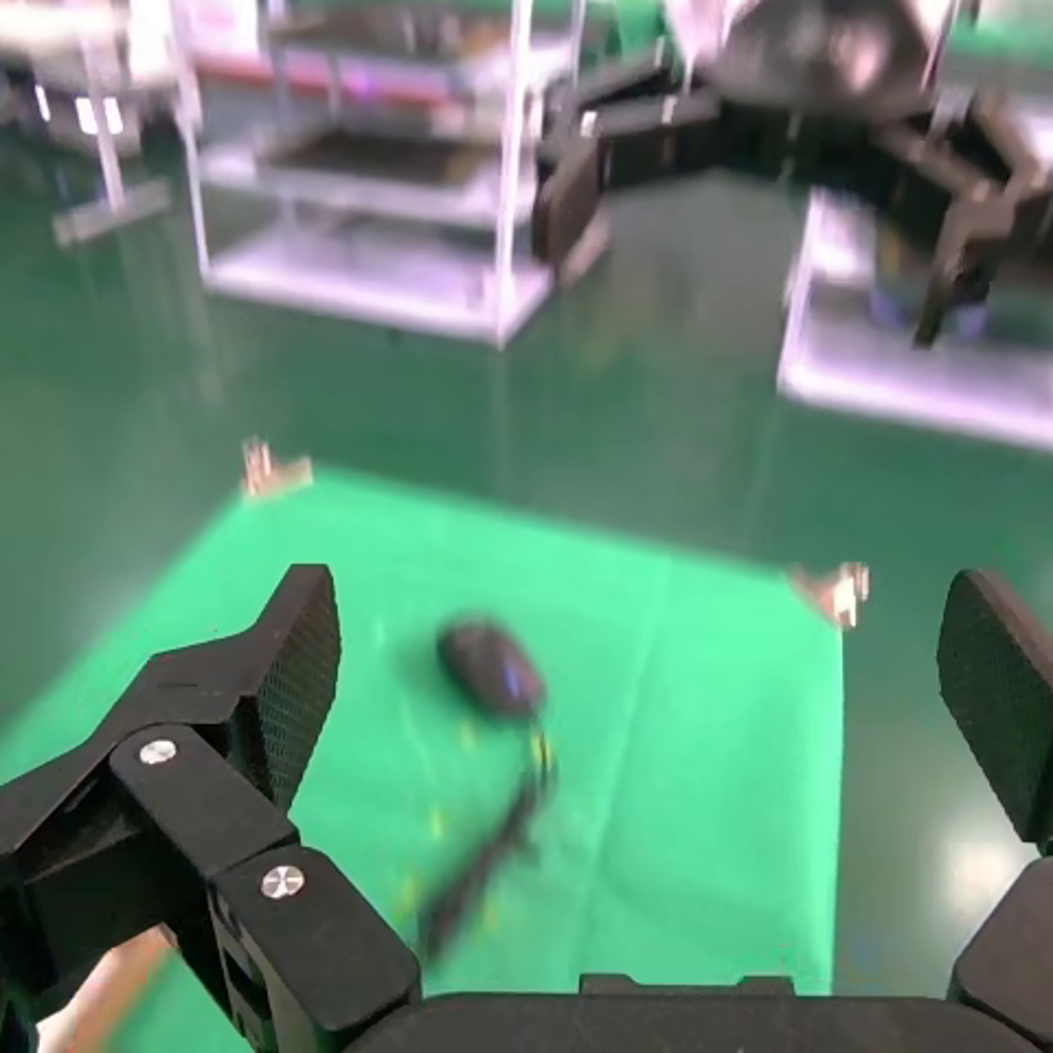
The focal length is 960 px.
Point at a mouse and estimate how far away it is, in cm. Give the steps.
Position in the image: (490, 657)
Edges: (454, 622), (534, 720)
Apparent size = sqrt((534 - 454)^2 + (720 - 622)^2) = 127 px
Real size: about 9.4 cm
Distance from the camera = focal length * real size / apparent size = 960 * 9.4 / 127 = 71.1 cm
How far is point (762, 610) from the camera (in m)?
0.79
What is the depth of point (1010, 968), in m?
0.08
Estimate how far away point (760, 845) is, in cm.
62.1
